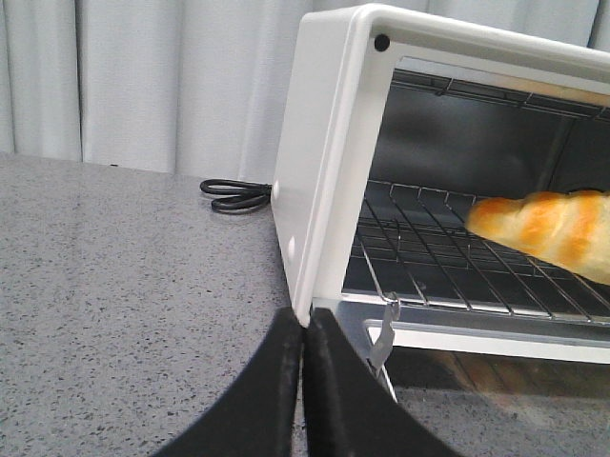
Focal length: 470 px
- what is distance of the spot at pixel (220, 134) to the camera
Use centimeters.
- 59.7 centimeters
- what is distance of the spot at pixel (218, 301) to the camera
Use centimeters.
- 33.8 centimeters
- what is distance of the spot at pixel (339, 154) to the camera
Use centimeters.
- 23.7 centimeters
